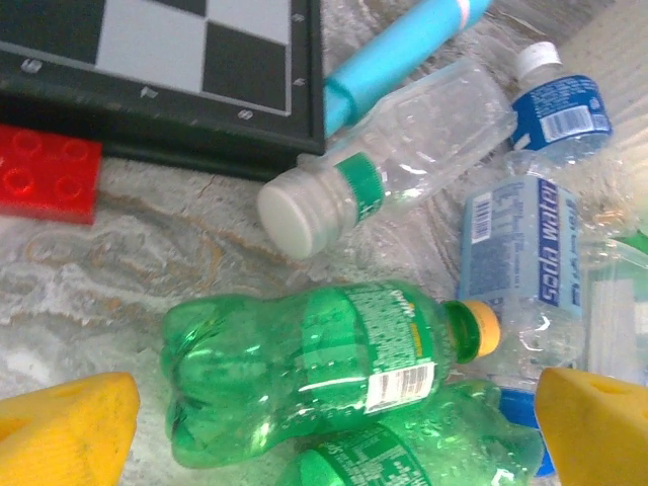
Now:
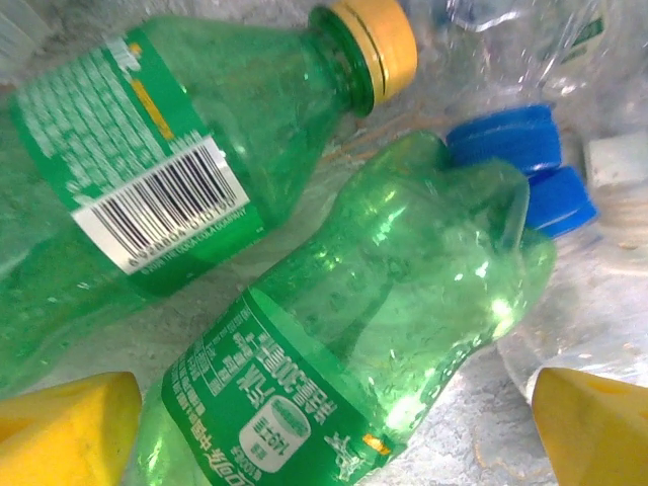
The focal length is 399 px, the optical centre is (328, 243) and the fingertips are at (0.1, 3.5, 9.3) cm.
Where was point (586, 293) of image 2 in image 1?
out of view
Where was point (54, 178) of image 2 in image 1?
[369, 355]
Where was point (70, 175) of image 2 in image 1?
[376, 357]
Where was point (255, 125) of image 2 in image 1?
[443, 361]
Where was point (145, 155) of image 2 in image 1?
[407, 360]
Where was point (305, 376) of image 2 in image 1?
out of view
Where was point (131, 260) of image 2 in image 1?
[373, 406]
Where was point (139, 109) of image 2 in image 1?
[410, 337]
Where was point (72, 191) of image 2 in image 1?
[374, 365]
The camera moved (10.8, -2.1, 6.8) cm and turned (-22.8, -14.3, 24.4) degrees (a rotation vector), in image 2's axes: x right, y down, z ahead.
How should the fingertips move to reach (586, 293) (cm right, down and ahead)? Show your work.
Same point in image 1: out of view, so can't triangulate
Depth by eye ~ 15.8 cm
Right of the camera ~ 10.4 cm
Down from the camera ~ 2.0 cm
From the fingertips = (right, down, depth) - fingertips = (10.4, 2.0, 15.8) - (0.1, 3.5, 9.3) = (10.3, -1.5, 6.5) cm
Between the fingers? no
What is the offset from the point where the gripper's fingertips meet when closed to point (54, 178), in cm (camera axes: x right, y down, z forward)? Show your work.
Same point in image 1: (369, 355)
Lens distortion: small
With the camera's turn undone = (369, 355) rotated by (22.8, 14.3, -24.4) degrees = (482, 149)
Disparity in x = 482 - 54 = 428 px
Pixels from centre = 482 - 328 = 154 px
Depth = (focal length * move right - pixels from centre * move ahead) / disparity = (399 * 10.8 - 154 * 6.8) / 428 = (4309.2 - 1047.2) / 428 = 3262 / 428 = 7.6 cm
Right of the camera = (x - centre x) * depth / focal length = (54 - 328) * 7.6 / 399 = -5.2 cm
Down from the camera = (y - centre y) * depth / focal length = (178 - 243) * 7.6 / 399 = -1.2 cm
From the fingertips = (right, down, depth) - fingertips = (-5.2, -1.2, 7.6) - (0.1, 3.5, 9.3) = (-5.3, -4.7, -1.7) cm
Between the fingers? no
